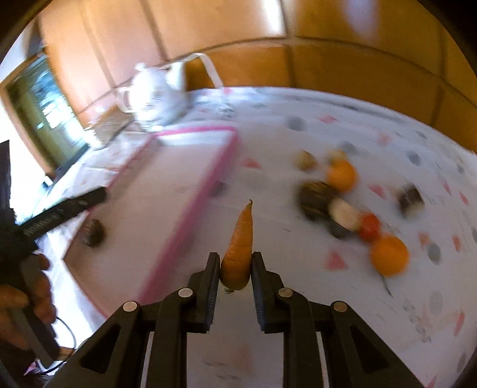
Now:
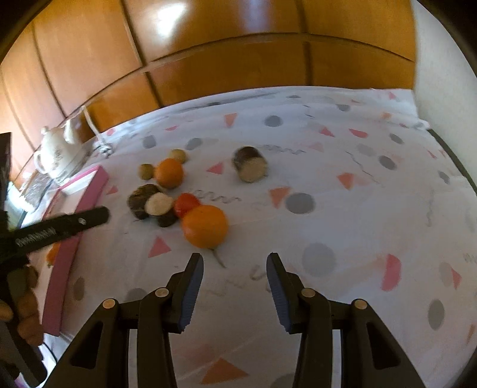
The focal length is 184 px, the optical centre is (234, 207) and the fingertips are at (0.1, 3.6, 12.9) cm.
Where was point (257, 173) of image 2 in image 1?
[412, 213]
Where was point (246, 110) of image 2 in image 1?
[398, 137]
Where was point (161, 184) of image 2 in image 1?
[336, 187]
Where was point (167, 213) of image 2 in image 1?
[352, 227]
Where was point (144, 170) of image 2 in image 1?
[306, 159]
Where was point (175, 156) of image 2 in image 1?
[347, 160]
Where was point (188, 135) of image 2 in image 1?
[342, 137]
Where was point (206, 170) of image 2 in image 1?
[368, 187]
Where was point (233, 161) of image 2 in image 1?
[402, 195]
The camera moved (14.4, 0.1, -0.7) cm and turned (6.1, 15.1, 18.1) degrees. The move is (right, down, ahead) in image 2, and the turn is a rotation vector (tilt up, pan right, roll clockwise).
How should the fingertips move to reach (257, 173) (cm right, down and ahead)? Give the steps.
In image 1: (412, 213)
Lens distortion: too large to triangulate
Estimated depth: about 20.3 cm
Right of the camera: about 2.6 cm
Down from the camera: about -3.9 cm
From the fingertips = (right, down, depth) - fingertips = (2.6, -3.9, 20.3) - (0.1, 3.6, 12.9) = (2.5, -7.5, 7.4) cm
Between the fingers? no
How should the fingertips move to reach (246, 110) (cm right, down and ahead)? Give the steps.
In image 1: (398, 137)
Lens distortion: too large to triangulate
Estimated depth: about 27.5 cm
Right of the camera: about 2.1 cm
Down from the camera: about -16.3 cm
From the fingertips = (right, down, depth) - fingertips = (2.1, -16.3, 27.5) - (0.1, 3.6, 12.9) = (2.0, -19.9, 14.6) cm
Between the fingers? no
